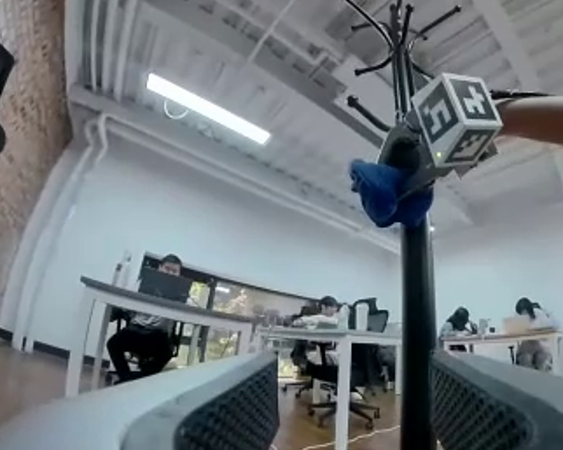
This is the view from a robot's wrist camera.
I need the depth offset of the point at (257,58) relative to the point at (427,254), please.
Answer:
Approx. 1.74 metres
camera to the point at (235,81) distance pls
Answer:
Approx. 2.58 metres
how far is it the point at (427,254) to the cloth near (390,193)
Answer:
Approx. 0.10 metres
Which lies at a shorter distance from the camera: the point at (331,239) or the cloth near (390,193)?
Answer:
The cloth near (390,193)
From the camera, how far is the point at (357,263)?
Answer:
Approx. 4.69 metres
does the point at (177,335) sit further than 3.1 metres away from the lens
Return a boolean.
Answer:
False
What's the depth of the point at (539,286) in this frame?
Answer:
Approx. 2.43 metres
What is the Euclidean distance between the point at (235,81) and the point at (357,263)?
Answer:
Approx. 3.57 metres
